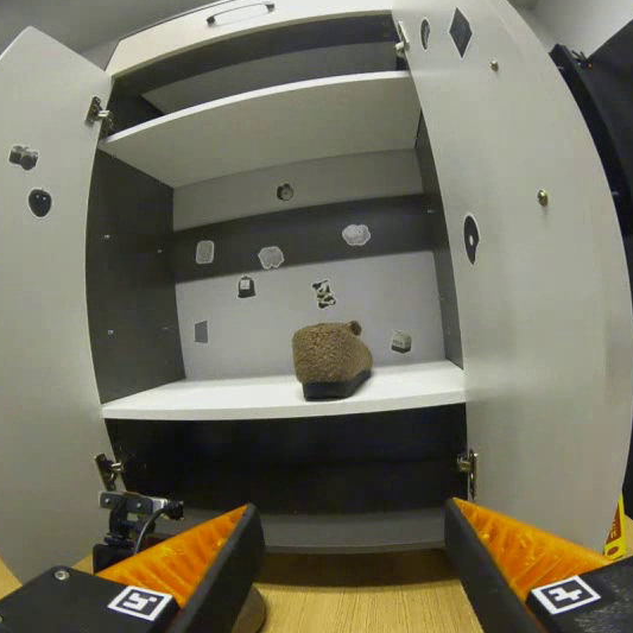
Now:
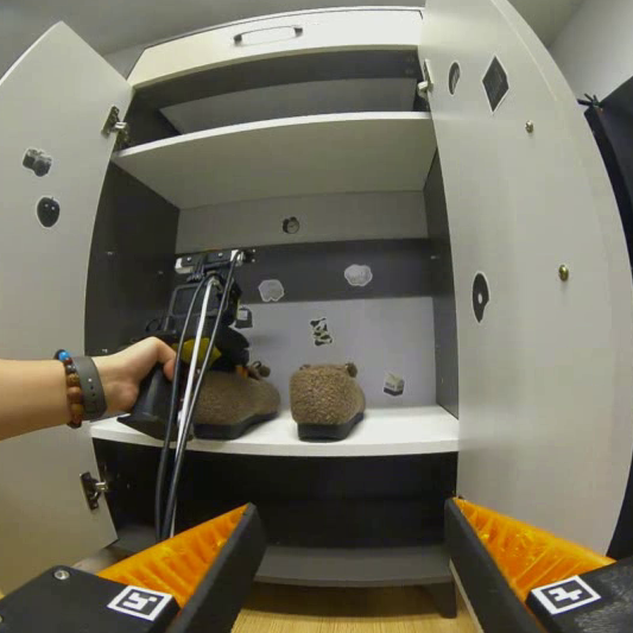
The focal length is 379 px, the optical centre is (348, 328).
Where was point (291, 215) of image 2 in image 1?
[284, 182]
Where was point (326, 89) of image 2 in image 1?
[304, 58]
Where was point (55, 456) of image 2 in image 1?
[69, 440]
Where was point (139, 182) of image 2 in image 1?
[128, 165]
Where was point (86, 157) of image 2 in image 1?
[72, 147]
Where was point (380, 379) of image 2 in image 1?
[387, 337]
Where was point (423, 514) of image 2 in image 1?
[437, 475]
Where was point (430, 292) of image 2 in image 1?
[430, 246]
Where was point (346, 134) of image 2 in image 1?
[327, 98]
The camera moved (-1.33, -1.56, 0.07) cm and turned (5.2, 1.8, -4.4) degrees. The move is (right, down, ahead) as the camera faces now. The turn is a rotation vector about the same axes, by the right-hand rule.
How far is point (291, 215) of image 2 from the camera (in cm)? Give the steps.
Match in image 1: (284, 182)
Lens distortion: too large to triangulate
Depth by eye ≈ 70.0 cm
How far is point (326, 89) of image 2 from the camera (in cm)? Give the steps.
Match in image 1: (304, 58)
Lens distortion: too large to triangulate
Depth by eye ≈ 52.0 cm
